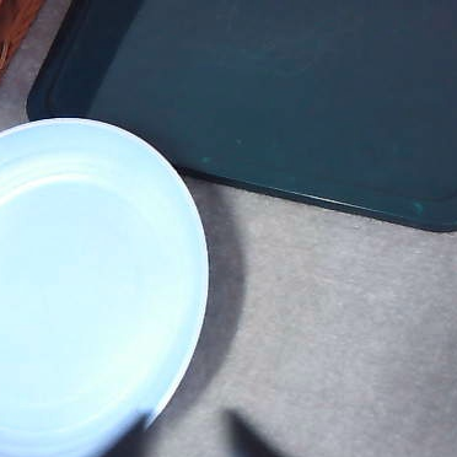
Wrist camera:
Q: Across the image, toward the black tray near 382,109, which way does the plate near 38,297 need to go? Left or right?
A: right
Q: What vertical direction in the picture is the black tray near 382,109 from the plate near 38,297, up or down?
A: up
